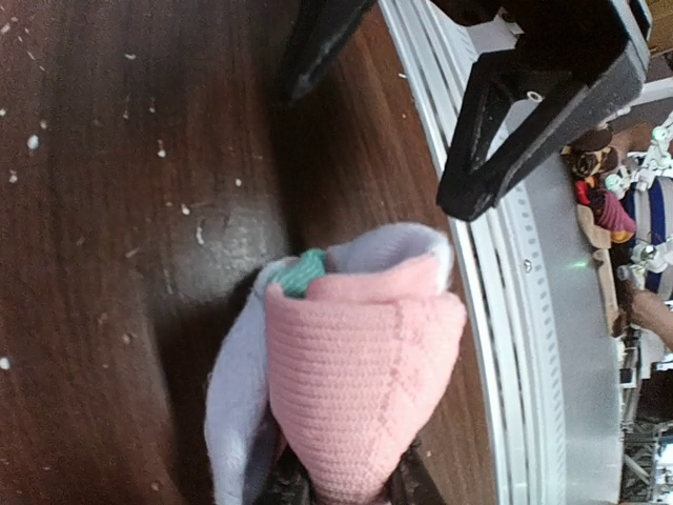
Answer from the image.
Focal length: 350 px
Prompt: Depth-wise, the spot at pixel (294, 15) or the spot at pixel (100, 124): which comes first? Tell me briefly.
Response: The spot at pixel (100, 124), I think.

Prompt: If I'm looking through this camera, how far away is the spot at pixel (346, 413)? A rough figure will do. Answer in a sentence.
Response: The spot at pixel (346, 413) sits about 65 millimeters away.

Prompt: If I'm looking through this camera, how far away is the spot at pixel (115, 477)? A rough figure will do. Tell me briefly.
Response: 70 millimeters or so.

